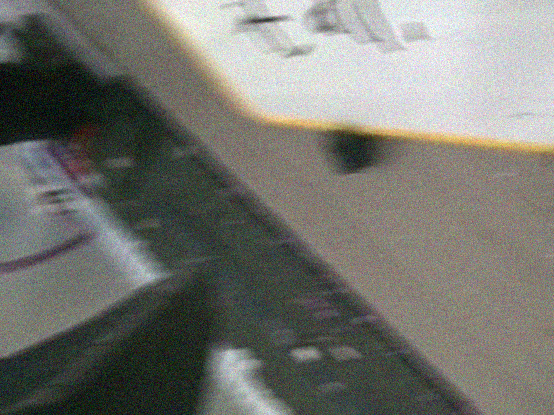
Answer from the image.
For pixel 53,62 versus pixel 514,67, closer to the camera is pixel 514,67.
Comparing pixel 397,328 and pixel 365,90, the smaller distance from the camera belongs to pixel 365,90.
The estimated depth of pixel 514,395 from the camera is 0.403m.
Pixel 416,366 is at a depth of 0.449m.
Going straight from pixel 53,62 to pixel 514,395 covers 0.473m.
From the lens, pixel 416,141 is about 0.431m away.
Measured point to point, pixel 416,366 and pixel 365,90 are 0.175m apart.
